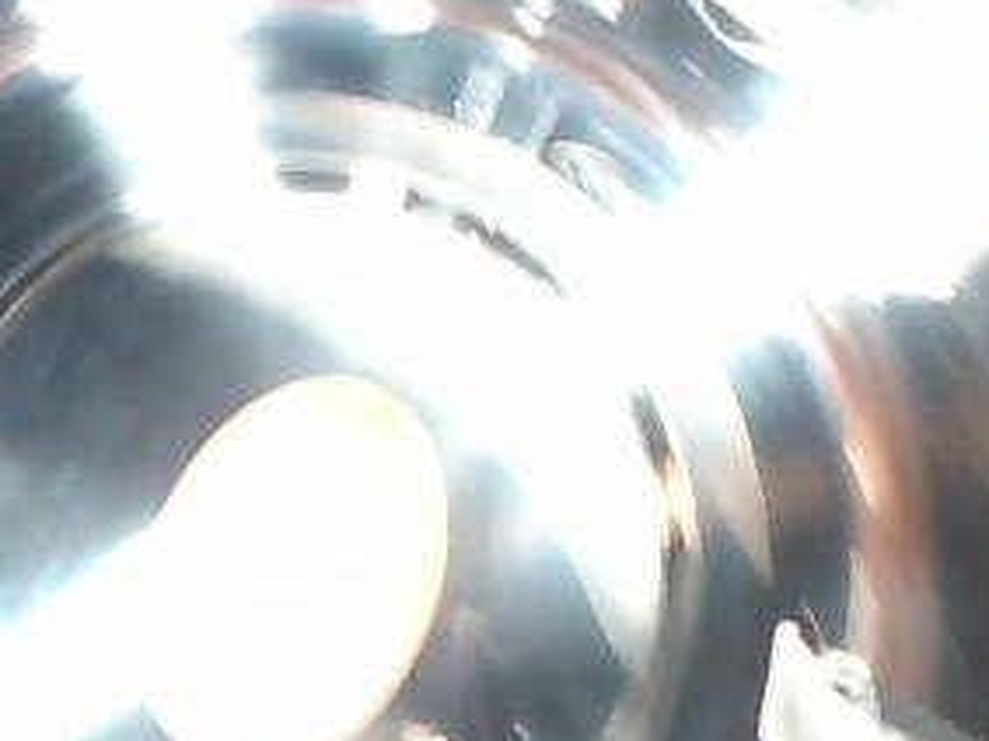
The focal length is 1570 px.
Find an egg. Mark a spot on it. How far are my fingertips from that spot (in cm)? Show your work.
Where the fingertips would meet: at (278, 683), depth ≈ 13.4 cm
Egg: at (305, 571), depth ≈ 28.0 cm
Ahead = object depth - fingertip depth = 28.0 - 13.4 = 14.6 cm
Right of the fingertips ≈ 0.5 cm
Down from the fingertips ≈ 0.8 cm
Total distance = √(ahead² + right² + down²) = √(14.6² + 0.5² + 0.8²) = 14.6 cm
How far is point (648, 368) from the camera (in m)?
0.265
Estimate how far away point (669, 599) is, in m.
0.269
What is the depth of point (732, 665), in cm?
25.8
